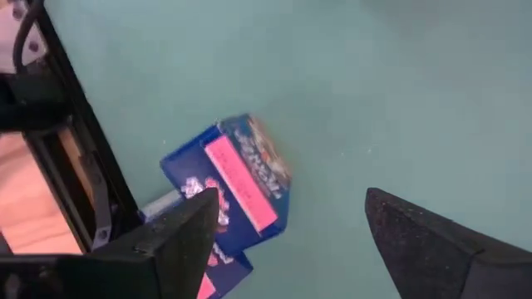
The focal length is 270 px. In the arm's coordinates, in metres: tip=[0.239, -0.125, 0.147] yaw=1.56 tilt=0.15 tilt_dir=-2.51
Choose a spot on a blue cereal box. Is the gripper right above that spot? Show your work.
Blue cereal box: pixel (229, 160)
Where the gripper would land: (294, 136)
Gap right in the picture ≈ -0.034 m
Gap up in the picture ≈ 0.006 m (measured parallel to the ground, though from here the point appears below the landing spot)
Picture right, in the arm's axes = (cos(yaw), sin(yaw)) = (cos(1.56), sin(1.56)) = (0.011, 1.000)
Picture up, in the arm's axes = (-sin(yaw), cos(yaw)) = (-1.000, 0.011)
Move = gap right * picture right + gap up * picture up = -0.034 * (0.011, 1.000) + 0.006 * (-1.000, 0.011) = (-0.006, -0.034) m
New position = tip + move = (0.239, -0.125) + (-0.006, -0.034) = (0.233, -0.159) m
Length of the move = sqrt((-0.006)^2 + (-0.034)^2) = 0.035 m
Lined up (within 0.02 m)? 0.035 >= 0.02, so no
